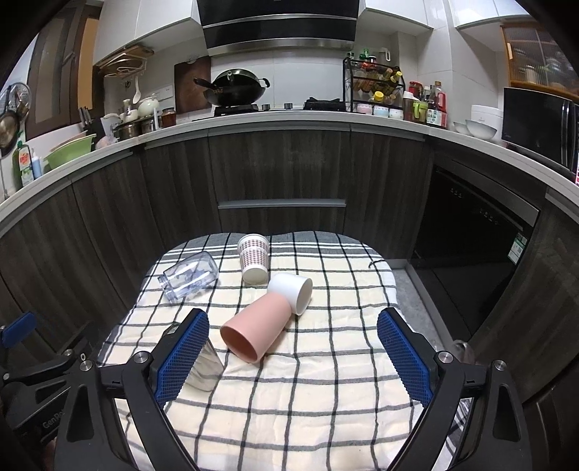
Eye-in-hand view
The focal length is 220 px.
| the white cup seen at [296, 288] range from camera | 36 cm |
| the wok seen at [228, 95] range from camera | 87 cm |
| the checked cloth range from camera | 25 cm |
